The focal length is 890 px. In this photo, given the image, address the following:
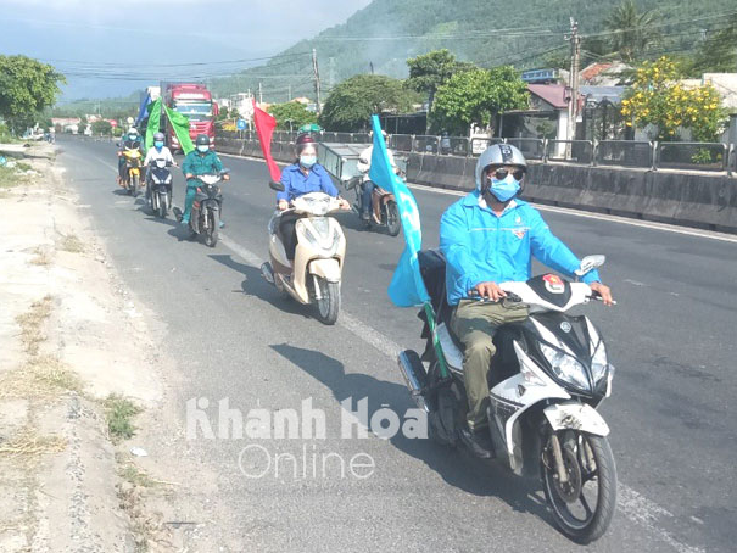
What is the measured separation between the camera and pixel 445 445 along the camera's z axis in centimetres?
515

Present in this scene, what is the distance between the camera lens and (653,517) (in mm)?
4196

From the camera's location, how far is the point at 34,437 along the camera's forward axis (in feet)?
15.4

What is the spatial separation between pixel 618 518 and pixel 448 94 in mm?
43714

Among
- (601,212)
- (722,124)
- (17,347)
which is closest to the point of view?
(17,347)

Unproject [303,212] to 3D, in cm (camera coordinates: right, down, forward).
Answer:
(-64, -63, 876)

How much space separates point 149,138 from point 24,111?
24.9 meters

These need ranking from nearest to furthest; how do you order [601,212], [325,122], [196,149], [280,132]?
[196,149]
[601,212]
[280,132]
[325,122]

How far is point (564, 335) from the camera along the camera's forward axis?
12.8 feet

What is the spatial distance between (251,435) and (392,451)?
88 cm

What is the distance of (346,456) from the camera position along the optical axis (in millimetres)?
5034

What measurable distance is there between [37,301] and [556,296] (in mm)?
5964

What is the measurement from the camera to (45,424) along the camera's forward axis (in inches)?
193

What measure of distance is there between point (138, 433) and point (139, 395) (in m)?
0.76

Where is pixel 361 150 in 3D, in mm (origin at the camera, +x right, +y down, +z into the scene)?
(-169, -2911, 20438)

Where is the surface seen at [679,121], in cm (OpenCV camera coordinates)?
(1118, -559, 3207)

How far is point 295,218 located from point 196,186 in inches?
189

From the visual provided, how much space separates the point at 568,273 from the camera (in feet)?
15.1

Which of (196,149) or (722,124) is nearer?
(196,149)

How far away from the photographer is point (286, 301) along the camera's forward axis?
9.41 m

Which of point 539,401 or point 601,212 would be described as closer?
point 539,401

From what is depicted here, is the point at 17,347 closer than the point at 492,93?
Yes

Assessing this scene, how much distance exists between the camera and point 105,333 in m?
7.58
